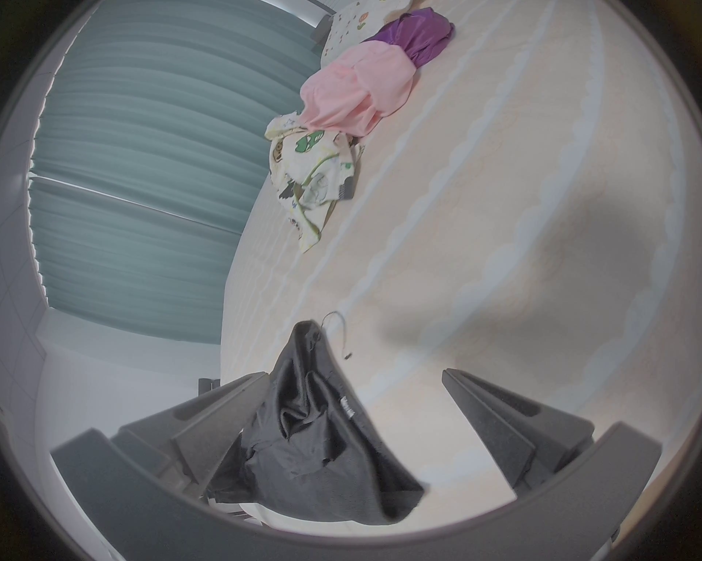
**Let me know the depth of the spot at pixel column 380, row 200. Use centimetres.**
about 18.1 centimeters

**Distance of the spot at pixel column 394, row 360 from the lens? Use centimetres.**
about 13.1 centimeters

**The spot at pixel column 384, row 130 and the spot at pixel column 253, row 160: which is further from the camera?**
the spot at pixel column 253, row 160

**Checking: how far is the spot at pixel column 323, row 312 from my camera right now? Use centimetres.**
about 21.2 centimeters

